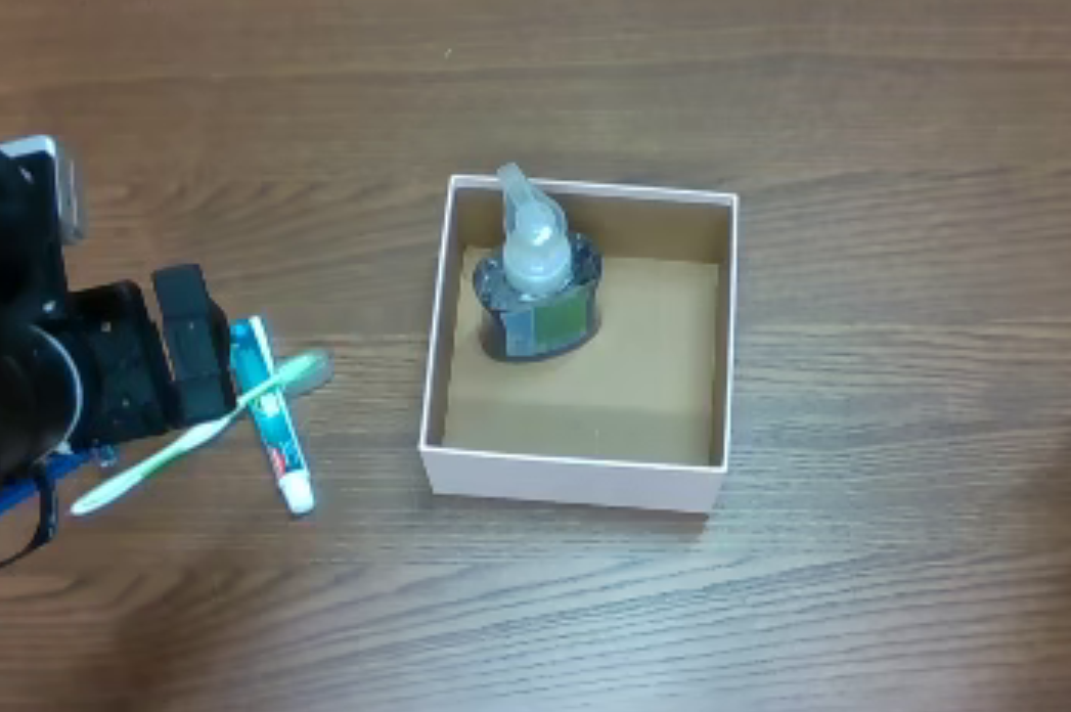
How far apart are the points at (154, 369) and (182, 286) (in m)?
0.04
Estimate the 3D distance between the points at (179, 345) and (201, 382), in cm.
1.8
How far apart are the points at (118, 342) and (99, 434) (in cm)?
4.0
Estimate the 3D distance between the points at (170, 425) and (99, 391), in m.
0.03
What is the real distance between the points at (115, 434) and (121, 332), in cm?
4.3
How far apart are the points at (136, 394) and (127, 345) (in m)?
0.02
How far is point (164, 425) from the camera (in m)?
0.58
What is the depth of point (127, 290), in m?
0.57
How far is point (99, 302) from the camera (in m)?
0.57
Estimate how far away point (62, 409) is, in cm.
54.2
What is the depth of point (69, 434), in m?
0.56
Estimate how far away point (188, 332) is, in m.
0.59
